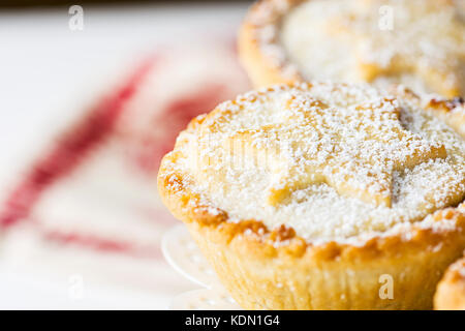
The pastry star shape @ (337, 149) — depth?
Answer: 8.4 inches.
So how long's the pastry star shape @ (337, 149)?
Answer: 1.7 inches.
